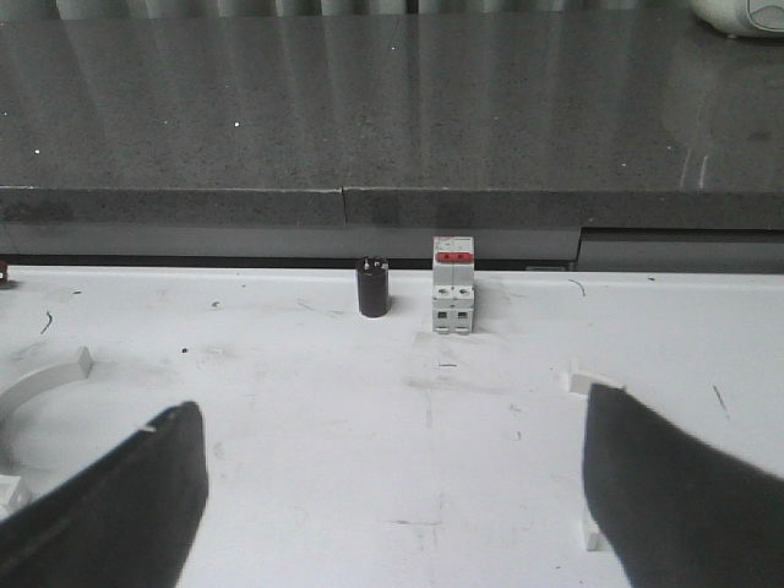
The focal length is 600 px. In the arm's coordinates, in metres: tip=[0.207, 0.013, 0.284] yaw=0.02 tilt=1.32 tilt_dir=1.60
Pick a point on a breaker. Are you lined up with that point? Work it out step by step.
Breaker: pixel (453, 251)
Spot straight below the gripper: below the image
Error right in the image ≈ 0.039 m
Error up in the image ≈ 0.372 m
Image right, in the arm's axes = (cos(yaw), sin(yaw)) = (cos(0.02), sin(0.02)) = (1.000, 0.020)
Image up, in the arm's axes = (-sin(yaw), cos(yaw)) = (-0.020, 1.000)
Move = error right * image right + error up * image up = 0.039 * (1.000, 0.020) + 0.372 * (-0.020, 1.000) = (0.032, 0.373) m
Goal = tip + move = (0.207, 0.013) + (0.032, 0.373) = (0.239, 0.386) m
Distance to move = sqrt(0.032^2 + 0.373^2) = 0.374 m
Lined up (within 0.02 m)? 0.374 >= 0.02, so no
